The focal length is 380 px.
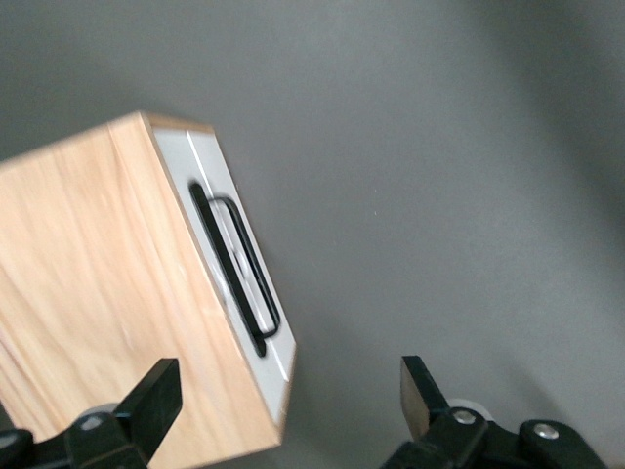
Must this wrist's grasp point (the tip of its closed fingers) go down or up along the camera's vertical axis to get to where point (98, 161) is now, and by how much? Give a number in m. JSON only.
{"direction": "up", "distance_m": 0.130}

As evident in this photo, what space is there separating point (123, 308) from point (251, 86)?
1.067 ft

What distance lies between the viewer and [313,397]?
24.35 inches

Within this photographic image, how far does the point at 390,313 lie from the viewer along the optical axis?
22.71 inches

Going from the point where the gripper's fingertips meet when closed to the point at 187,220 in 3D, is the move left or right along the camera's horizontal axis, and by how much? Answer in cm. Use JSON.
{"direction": "left", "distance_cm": 10.7}

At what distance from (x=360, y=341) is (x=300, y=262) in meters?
0.158

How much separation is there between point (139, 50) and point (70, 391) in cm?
42.8

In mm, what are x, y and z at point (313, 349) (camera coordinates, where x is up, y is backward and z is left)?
(-175, -598, 3)

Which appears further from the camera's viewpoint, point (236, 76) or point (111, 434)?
point (236, 76)

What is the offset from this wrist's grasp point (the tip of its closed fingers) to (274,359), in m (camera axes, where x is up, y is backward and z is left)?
(-0.087, -0.305, 0.040)

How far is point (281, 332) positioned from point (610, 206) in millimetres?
493

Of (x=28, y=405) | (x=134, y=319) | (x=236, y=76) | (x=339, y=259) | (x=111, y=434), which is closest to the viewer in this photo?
(x=111, y=434)

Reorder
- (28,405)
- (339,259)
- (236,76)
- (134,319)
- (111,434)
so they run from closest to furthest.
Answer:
1. (111,434)
2. (134,319)
3. (28,405)
4. (236,76)
5. (339,259)

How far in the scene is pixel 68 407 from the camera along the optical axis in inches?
15.38

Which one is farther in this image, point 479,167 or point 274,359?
point 479,167

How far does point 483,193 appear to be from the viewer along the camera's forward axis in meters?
0.528

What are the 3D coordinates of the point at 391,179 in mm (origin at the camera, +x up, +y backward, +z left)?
(83, -530, -106)

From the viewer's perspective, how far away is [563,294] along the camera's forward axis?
21.87 inches

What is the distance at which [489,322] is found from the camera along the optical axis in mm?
572

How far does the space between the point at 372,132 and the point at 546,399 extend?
501mm

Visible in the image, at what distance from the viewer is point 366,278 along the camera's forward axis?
56.6 cm

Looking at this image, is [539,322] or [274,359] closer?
[274,359]

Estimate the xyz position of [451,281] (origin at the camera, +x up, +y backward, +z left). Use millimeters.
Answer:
(-64, -560, -202)

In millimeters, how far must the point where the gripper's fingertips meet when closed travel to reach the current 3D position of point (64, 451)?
87

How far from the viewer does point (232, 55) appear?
1.646ft

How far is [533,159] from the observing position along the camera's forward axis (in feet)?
1.684

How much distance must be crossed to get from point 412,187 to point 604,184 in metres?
0.261
